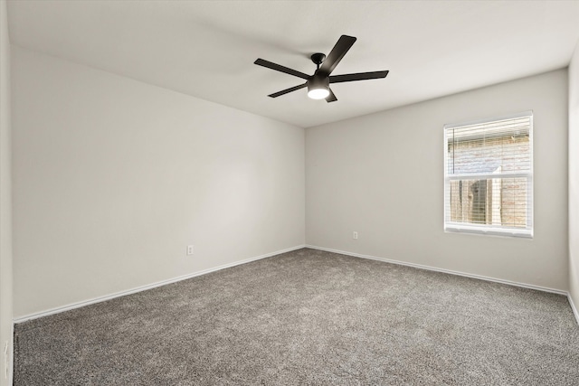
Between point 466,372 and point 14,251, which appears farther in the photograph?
point 14,251

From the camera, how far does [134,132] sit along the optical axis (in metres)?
3.24

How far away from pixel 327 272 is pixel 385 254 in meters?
1.21

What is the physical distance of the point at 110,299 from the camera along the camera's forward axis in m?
2.98

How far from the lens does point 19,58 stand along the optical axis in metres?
2.50

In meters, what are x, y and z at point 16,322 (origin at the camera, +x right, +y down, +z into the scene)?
(-2.44, 1.16, 2.44)

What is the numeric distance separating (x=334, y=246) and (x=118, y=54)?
4309mm

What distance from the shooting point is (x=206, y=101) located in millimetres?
3982

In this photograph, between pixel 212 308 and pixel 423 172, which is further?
pixel 423 172

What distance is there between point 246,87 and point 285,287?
2.57 meters

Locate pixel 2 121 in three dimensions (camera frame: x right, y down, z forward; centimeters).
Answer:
(-141, -35, 134)

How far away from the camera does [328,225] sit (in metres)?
5.31

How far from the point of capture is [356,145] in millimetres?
4867

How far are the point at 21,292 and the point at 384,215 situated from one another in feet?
14.9

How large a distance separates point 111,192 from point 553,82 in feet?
16.9

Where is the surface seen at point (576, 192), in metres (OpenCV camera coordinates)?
(2.71, -0.01, 2.58)

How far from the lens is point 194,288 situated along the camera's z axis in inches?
131

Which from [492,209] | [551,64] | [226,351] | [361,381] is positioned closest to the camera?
[361,381]

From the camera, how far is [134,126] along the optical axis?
3240 mm

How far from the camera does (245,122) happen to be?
4543 millimetres

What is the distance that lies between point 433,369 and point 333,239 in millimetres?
3438

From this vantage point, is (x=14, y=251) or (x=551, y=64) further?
(x=551, y=64)

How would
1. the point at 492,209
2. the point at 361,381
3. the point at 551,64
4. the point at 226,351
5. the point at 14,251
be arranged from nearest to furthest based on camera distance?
the point at 361,381
the point at 226,351
the point at 14,251
the point at 551,64
the point at 492,209
